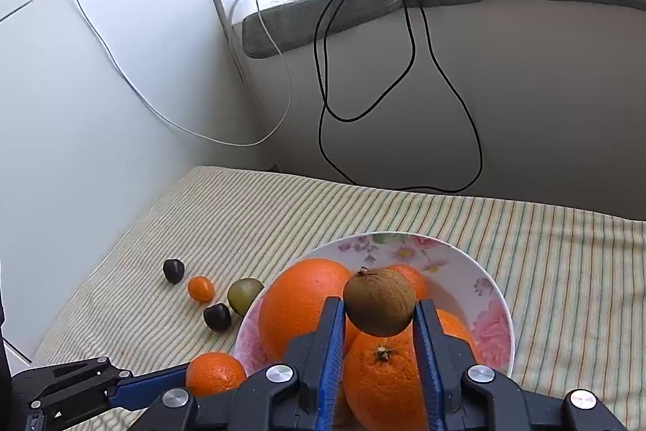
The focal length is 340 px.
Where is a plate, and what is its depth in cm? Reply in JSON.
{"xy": [490, 310], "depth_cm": 19.5}
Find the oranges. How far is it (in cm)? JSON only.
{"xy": [384, 388], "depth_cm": 14.1}
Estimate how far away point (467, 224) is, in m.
0.29
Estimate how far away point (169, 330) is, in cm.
27.1
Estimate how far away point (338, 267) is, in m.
0.21
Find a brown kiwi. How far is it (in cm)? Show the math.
Pixel: (380, 300)
Edge pixels: (343, 290), (413, 312)
Span in pixels = √((413 − 343)² + (312 − 290)²) = 73 px
Physical span ≈ 2.6 cm
Distance = focal length × physical span ÷ span in pixels = 340 × 2.6 ÷ 73 = 12.1 cm
